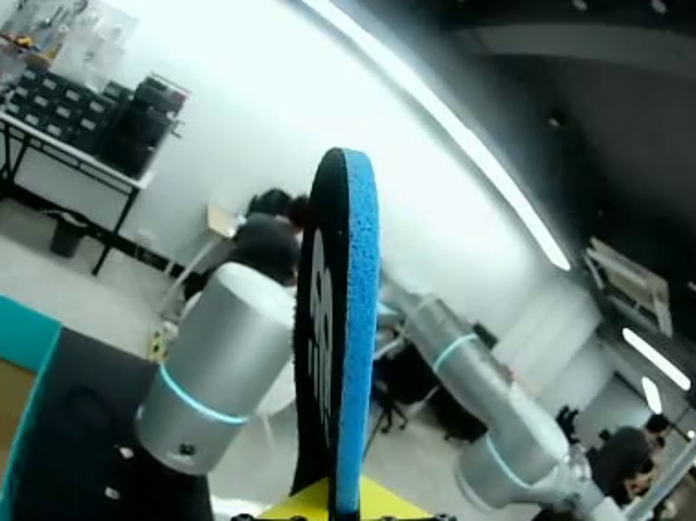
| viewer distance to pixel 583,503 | 628 millimetres |
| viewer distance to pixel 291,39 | 2725 millimetres |
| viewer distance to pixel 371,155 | 3347 millimetres |
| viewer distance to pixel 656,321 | 3195 millimetres |
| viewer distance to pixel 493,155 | 3205 millimetres |
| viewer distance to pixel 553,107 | 3121 millimetres |
